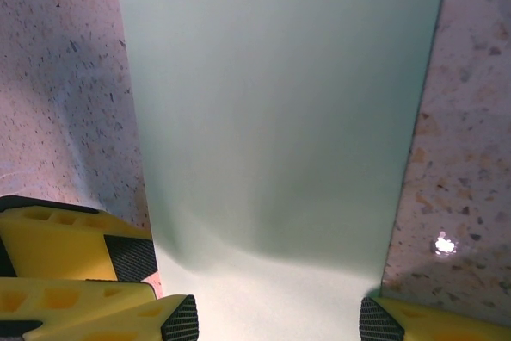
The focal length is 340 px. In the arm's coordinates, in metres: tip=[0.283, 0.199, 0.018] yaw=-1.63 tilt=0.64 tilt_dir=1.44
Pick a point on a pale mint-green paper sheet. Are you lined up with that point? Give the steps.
Pale mint-green paper sheet: at (278, 85)
Where the gripper would land, going straight down: (308, 284)
Offset right in the picture ~ -0.009 m
Offset up in the picture ~ 0.058 m
Picture right, in the arm's axes = (cos(yaw), sin(yaw)) = (cos(-1.63), sin(-1.63)) = (-0.059, -0.998)
Picture up, in the arm's axes = (-sin(yaw), cos(yaw)) = (0.998, -0.059)
Move = offset right * picture right + offset up * picture up = -0.009 * (-0.059, -0.998) + 0.058 * (0.998, -0.059) = (0.058, 0.006) m
New position = tip + move = (0.283, 0.199) + (0.058, 0.006) = (0.341, 0.205) m
Distance to move = sqrt(0.058**2 + 0.006**2) = 0.058 m
Lined up (within 0.02 m)? 0.058 >= 0.02, so no
